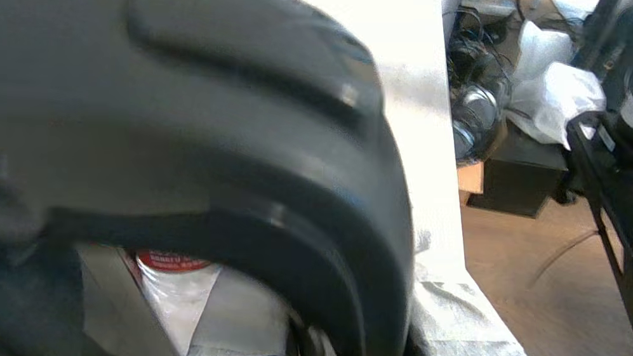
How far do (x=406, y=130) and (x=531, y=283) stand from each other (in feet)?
3.474

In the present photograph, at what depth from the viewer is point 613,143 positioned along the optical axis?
45.4cm

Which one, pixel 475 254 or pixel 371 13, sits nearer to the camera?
pixel 371 13

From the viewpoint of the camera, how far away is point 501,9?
221.3cm

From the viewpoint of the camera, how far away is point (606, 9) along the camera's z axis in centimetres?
138.7

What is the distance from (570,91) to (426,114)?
3.287ft

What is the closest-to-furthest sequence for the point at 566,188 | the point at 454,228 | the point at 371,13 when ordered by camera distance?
the point at 454,228, the point at 371,13, the point at 566,188

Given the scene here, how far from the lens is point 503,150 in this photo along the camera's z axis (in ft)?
4.502

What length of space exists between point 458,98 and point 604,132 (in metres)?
0.956

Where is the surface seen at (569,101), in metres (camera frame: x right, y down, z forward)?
(0.743, -0.223, 1.267)

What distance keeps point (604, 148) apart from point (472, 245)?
96.0 cm

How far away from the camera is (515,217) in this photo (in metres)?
1.492

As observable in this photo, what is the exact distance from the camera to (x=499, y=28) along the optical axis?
2209 mm

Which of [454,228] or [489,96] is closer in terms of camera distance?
[454,228]

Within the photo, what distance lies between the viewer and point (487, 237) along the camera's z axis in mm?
1413

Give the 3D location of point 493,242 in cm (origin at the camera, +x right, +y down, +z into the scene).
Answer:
(58.5, 21.5, 140.1)

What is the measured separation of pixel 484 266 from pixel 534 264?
0.162 m

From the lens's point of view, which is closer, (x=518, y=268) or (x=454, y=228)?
(x=454, y=228)

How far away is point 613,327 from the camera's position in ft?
3.925

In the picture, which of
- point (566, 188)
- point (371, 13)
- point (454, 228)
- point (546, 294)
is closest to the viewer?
point (454, 228)

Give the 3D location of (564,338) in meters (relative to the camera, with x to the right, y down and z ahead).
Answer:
(0.686, 0.447, 1.161)

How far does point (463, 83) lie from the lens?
1.453 m

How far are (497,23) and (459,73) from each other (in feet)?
2.847
